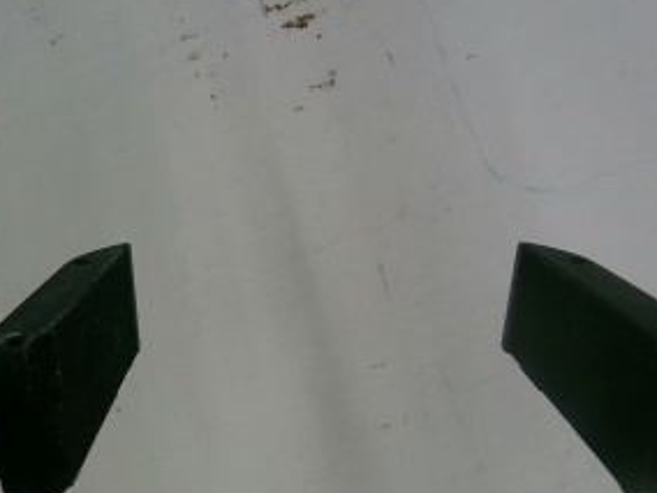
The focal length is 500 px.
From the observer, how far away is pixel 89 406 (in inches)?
2.90

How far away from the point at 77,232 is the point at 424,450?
0.19m

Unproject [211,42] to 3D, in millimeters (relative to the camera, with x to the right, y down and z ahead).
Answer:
(-57, -99, 238)

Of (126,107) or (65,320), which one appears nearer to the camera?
(65,320)

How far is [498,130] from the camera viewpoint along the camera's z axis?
0.817 ft

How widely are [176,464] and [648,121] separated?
0.27 m

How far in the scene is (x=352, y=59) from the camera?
24.5 cm

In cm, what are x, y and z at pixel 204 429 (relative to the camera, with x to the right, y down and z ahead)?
(-5.6, 8.2, 22.1)

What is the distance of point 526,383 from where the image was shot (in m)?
0.24

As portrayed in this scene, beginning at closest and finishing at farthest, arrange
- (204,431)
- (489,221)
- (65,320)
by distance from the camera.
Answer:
1. (65,320)
2. (204,431)
3. (489,221)

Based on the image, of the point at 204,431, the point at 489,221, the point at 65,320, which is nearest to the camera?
the point at 65,320

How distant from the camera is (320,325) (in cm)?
23.1

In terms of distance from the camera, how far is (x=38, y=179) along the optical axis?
223mm

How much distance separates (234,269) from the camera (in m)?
0.23

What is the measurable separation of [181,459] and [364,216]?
138mm

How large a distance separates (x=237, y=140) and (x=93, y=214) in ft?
0.25

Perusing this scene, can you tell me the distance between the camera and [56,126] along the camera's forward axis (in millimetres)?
226

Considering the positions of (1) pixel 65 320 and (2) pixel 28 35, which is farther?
(2) pixel 28 35

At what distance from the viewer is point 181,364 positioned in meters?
0.22

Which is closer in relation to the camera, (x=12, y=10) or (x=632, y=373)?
(x=632, y=373)

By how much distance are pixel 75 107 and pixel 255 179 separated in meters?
0.09

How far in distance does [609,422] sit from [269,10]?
0.23 meters

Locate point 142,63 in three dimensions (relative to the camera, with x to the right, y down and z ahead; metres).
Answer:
(-0.090, -0.088, 0.233)
